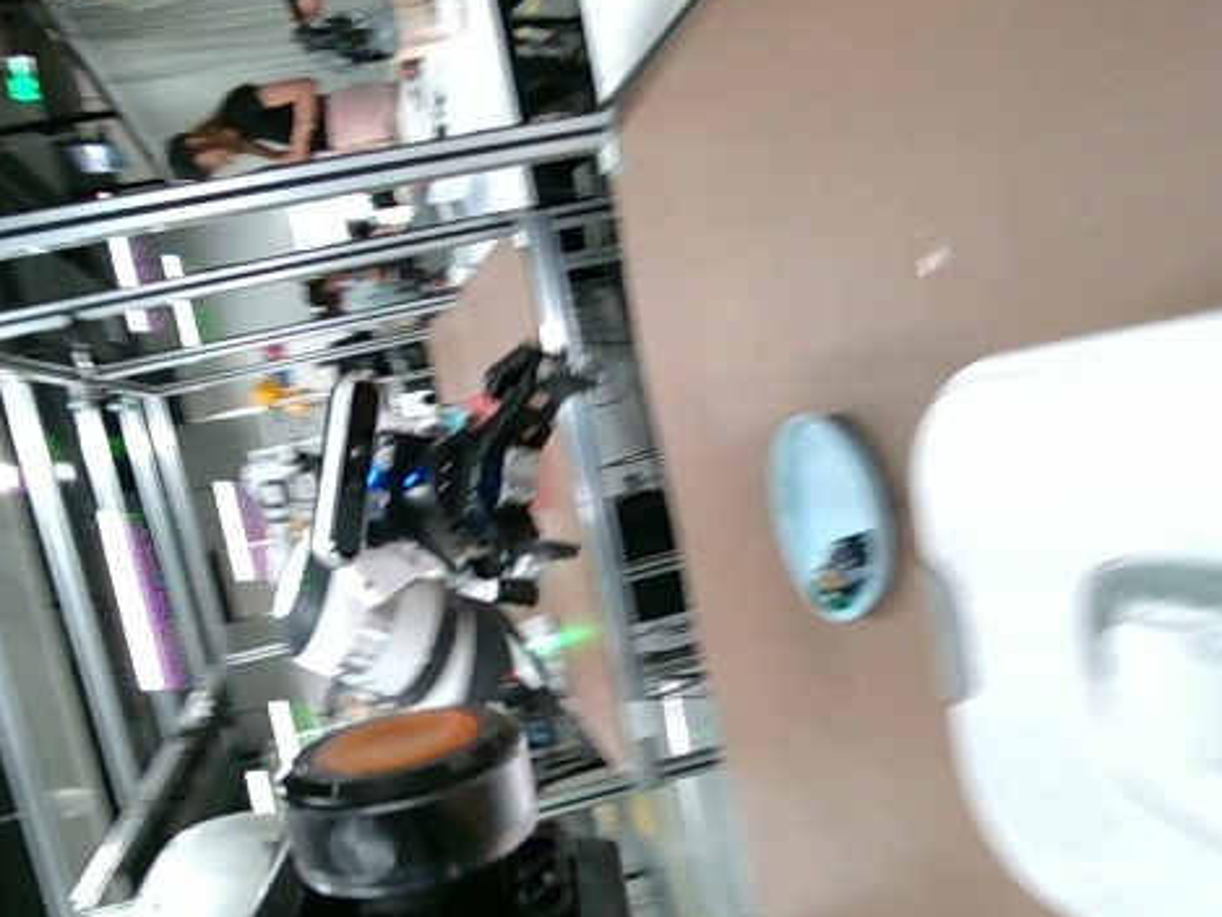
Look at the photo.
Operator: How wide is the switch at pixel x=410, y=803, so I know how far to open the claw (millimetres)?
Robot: about 33 millimetres
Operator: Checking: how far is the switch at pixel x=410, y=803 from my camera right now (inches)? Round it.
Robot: about 5 inches
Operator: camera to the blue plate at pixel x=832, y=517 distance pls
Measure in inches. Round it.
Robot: about 35 inches
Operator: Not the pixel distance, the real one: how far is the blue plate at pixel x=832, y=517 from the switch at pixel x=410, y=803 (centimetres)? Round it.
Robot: about 81 centimetres
